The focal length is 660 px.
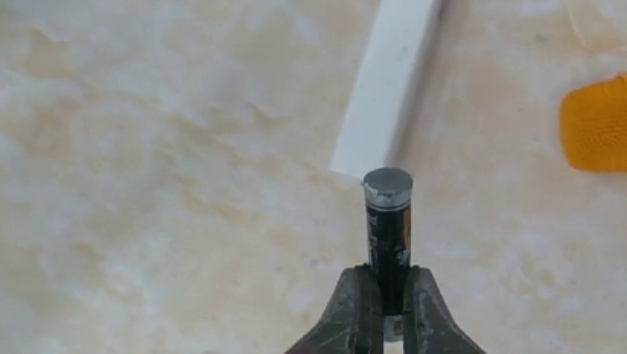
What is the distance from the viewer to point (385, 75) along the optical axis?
340 millimetres

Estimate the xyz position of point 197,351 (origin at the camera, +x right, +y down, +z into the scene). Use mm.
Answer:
(-62, 96, 371)

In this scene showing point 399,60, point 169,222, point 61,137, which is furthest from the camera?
point 61,137

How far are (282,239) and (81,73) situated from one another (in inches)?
6.41

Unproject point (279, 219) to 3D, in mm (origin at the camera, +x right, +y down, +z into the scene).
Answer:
(-17, 24, 370)

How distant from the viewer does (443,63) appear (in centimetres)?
35.8

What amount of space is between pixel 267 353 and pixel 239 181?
9.6 centimetres

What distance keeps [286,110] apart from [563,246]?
0.556 feet

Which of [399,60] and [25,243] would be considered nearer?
[399,60]

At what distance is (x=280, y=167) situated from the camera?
37.4cm

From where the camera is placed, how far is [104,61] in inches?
16.40

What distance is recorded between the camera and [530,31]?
34.8 cm

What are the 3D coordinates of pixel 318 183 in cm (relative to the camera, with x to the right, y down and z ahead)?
(0.4, 0.3, 36.7)

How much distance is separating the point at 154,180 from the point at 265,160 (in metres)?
0.067

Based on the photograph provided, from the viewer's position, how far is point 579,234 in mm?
323

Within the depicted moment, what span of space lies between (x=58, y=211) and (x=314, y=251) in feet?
0.513

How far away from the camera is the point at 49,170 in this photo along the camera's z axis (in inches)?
16.31

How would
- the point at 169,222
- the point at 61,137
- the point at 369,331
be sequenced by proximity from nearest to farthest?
1. the point at 369,331
2. the point at 169,222
3. the point at 61,137

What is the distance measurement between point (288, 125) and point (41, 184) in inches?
6.04

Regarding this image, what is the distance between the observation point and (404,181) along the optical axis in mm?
130

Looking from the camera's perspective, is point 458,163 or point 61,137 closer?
point 458,163

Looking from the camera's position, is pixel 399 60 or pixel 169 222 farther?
pixel 169 222

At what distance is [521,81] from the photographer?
0.345m
